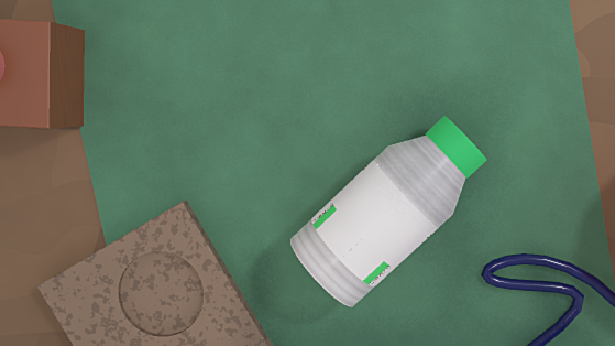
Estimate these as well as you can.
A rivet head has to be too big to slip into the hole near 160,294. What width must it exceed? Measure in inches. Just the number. 1.8
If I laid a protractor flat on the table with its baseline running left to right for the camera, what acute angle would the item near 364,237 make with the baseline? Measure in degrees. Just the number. 44
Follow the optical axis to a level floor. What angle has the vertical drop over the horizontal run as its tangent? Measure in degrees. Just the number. 82
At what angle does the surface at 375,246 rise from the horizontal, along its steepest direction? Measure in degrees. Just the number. 15
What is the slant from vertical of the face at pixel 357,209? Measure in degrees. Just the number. 57
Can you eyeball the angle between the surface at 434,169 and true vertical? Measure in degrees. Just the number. 62
